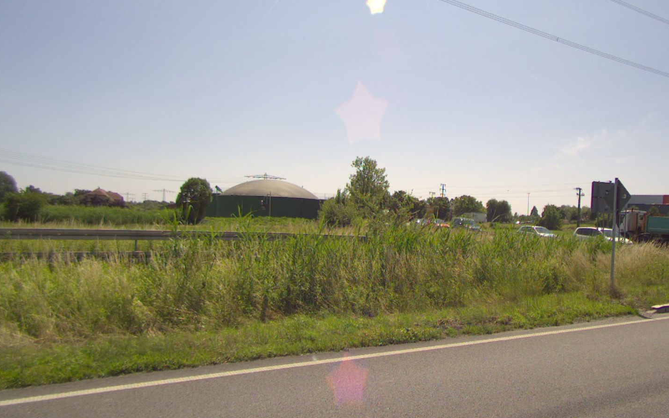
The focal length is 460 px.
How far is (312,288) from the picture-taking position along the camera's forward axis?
8.82m

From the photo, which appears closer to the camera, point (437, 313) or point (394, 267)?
point (437, 313)

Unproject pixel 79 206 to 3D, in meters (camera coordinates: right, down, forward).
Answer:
(-37.79, -0.23, 72.33)

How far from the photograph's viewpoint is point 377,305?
885 cm

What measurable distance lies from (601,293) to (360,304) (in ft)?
17.9

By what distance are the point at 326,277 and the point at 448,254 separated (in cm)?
325

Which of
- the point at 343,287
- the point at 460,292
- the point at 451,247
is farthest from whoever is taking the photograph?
the point at 451,247

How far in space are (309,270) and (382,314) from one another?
6.68 feet

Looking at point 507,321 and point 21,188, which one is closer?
point 507,321

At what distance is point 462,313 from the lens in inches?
306

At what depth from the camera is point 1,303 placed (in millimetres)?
6785

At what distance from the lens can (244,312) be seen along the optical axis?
7.98 meters

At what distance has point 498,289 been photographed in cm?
1039

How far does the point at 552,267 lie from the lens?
12.1m

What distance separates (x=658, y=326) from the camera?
24.3 feet

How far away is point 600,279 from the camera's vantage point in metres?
10.1

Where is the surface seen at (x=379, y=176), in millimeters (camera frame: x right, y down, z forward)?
(7342, -4994, 73669)

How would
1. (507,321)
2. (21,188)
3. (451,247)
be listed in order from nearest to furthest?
(507,321), (451,247), (21,188)

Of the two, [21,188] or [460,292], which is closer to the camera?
[460,292]

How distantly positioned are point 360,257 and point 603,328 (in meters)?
5.01

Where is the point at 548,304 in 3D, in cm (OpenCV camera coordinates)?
(411, 175, 838)

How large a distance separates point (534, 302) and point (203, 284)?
6101 millimetres

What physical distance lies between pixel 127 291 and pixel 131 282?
72.9 inches
